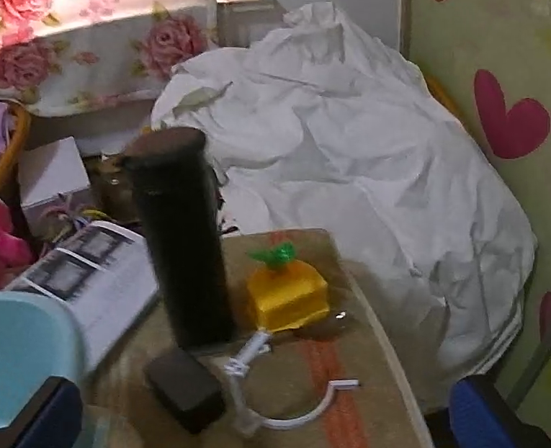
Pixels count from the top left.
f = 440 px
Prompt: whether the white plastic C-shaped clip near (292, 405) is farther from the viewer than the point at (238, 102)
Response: no

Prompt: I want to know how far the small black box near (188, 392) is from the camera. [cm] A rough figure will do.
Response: 34 cm

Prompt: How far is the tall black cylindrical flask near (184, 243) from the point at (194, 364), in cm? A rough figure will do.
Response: 10 cm

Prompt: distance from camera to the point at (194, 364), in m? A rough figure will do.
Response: 0.36 m

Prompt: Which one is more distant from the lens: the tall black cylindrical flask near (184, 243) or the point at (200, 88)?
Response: the point at (200, 88)

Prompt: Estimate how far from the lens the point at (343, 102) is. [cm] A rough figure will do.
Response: 81 cm

